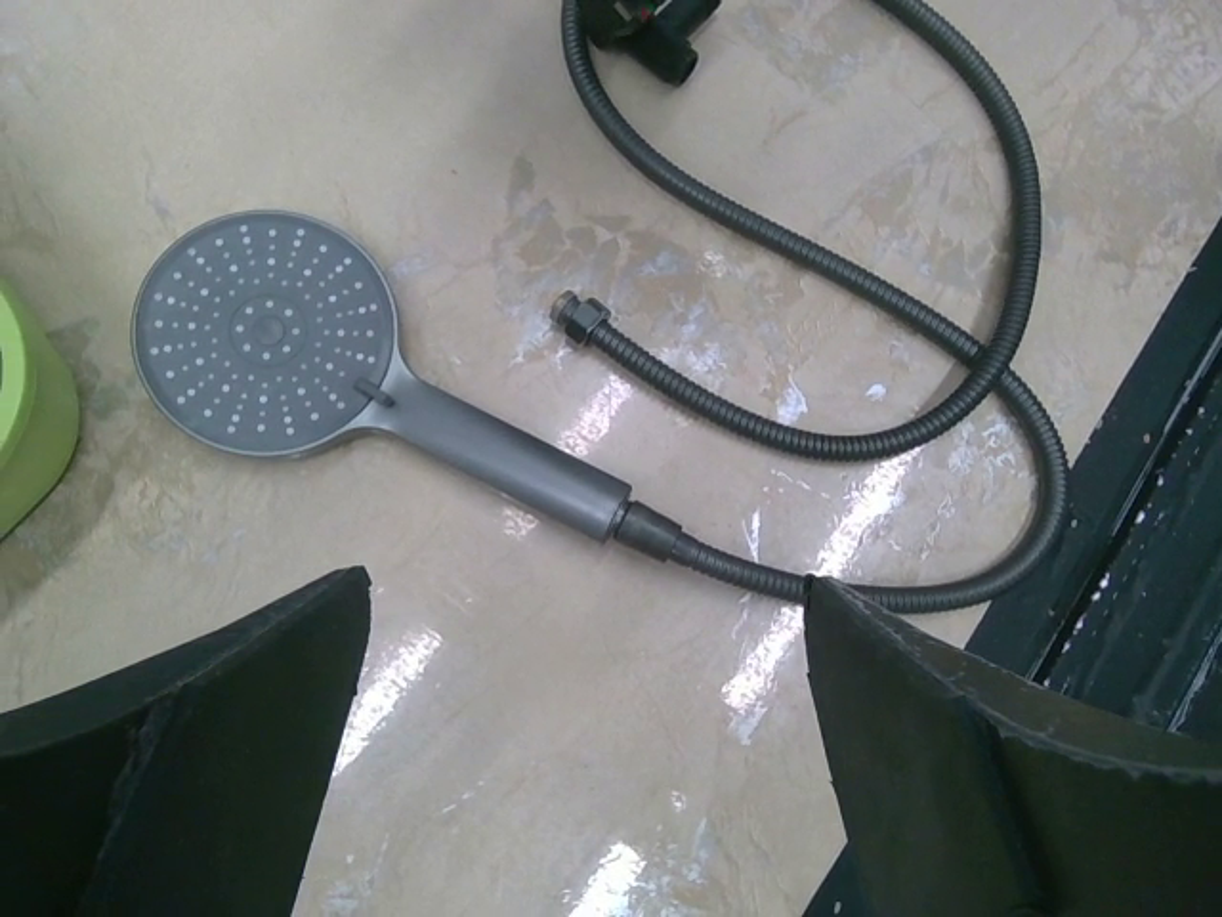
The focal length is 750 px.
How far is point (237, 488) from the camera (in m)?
0.36
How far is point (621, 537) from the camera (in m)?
0.34
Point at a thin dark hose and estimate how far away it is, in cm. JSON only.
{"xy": [990, 358], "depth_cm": 37.3}
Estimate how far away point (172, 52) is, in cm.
40.1
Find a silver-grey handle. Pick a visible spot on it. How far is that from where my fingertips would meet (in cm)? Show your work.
Where the fingertips would meet: at (581, 587), depth ~ 14.8 cm
Silver-grey handle: at (527, 469), depth ~ 34.4 cm
Ahead = object depth - fingertip depth = 34.4 - 14.8 = 19.6 cm
Right of the fingertips ~ -3.6 cm
Down from the fingertips ~ -2.2 cm
Straight-line distance = sqrt(ahead**2 + right**2 + down**2) = sqrt(19.6**2 + (-3.6)**2 + (-2.2)**2) = 20.0 cm
